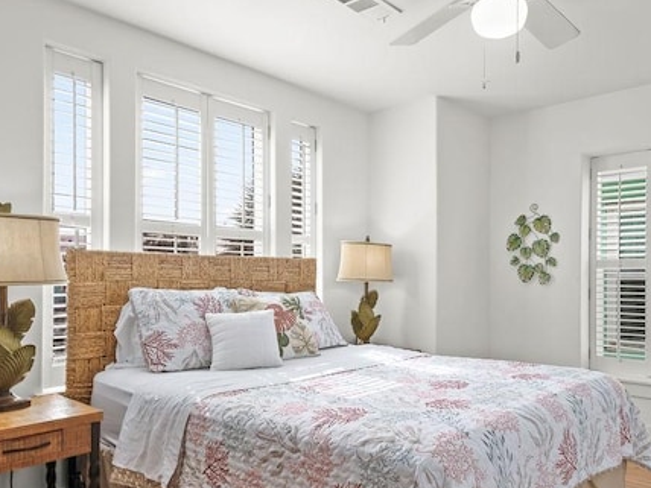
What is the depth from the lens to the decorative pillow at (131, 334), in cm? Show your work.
Edges: (127, 301), (139, 367)
Actual span across the line of sight ~ 36.0 cm
Span in the image = sqrt((139 - 127)**2 + (367 - 301)**2) = 67 px
Focal length ~ 520 px
Depth = focal length * actual span / span in the image = 520 * 36.0 / 67 = 279.4 cm
